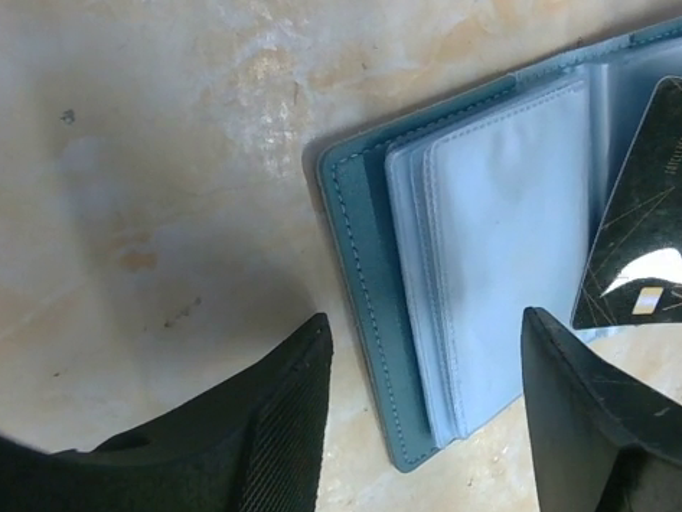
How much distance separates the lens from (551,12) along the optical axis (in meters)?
0.16

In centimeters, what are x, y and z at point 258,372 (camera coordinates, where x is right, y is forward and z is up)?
(-1.3, 10.6, -1.9)

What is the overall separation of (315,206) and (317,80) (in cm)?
2.8

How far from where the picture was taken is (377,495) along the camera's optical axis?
0.614 ft

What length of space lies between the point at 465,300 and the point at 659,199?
70 mm

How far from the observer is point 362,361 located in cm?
16.6

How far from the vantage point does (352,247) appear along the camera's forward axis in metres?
0.15

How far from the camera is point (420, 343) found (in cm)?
16.1

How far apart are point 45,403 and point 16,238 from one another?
0.03m

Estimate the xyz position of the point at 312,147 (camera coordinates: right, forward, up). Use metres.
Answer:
(-0.006, 0.138, 0.024)

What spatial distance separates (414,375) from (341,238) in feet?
0.16

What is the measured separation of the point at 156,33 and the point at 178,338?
0.06m

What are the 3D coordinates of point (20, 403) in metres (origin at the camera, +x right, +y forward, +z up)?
(-0.060, 0.127, -0.028)

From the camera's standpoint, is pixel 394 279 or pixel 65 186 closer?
pixel 65 186

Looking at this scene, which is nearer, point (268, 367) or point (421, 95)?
point (268, 367)

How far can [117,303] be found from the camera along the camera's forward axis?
129mm

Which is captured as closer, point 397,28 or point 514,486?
point 397,28

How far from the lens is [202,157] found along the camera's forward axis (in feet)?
0.42

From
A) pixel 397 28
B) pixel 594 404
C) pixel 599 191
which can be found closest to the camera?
pixel 594 404

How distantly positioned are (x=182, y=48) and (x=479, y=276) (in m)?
0.09

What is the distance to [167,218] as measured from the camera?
0.13 meters

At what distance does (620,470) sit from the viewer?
67 mm

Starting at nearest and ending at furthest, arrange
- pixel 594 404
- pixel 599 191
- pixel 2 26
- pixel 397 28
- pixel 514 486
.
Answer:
pixel 594 404
pixel 2 26
pixel 397 28
pixel 599 191
pixel 514 486
